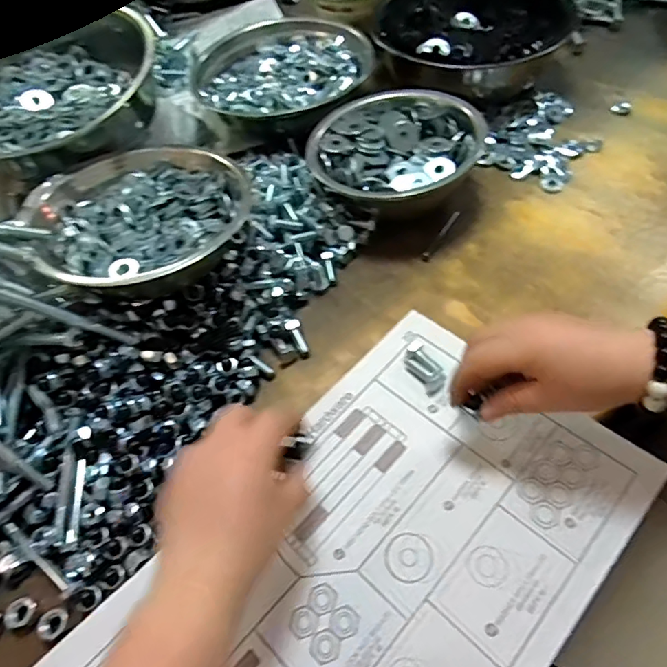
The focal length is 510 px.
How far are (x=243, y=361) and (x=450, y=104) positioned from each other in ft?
1.124

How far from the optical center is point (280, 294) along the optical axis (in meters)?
0.465

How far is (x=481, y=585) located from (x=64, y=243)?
40.1 cm

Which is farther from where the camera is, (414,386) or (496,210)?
(496,210)

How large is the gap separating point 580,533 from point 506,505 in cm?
4.8

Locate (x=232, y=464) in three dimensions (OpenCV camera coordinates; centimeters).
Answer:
(-5.5, 7.1, 27.4)

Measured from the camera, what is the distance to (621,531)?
329mm

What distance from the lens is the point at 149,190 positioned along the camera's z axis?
46.0 cm

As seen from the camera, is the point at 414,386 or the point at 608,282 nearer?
the point at 414,386

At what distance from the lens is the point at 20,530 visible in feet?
1.232

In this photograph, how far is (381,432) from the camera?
39.3 centimetres

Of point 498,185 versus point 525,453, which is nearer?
point 525,453

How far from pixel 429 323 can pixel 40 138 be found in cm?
40.7

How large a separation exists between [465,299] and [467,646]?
281mm

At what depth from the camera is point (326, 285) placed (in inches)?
19.39

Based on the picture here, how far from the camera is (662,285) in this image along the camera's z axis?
451mm

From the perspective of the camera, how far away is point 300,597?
330mm

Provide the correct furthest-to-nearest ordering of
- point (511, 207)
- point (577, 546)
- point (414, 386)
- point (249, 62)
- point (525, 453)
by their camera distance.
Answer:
point (249, 62) > point (511, 207) > point (414, 386) > point (525, 453) > point (577, 546)

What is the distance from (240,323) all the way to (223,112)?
11.79 inches

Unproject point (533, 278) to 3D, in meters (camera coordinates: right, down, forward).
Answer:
(0.187, -0.052, 0.476)

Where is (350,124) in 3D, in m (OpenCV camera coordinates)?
(0.018, -0.222, 0.540)

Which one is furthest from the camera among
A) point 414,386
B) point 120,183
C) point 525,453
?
point 120,183

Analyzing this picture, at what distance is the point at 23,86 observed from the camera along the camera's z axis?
0.539 metres
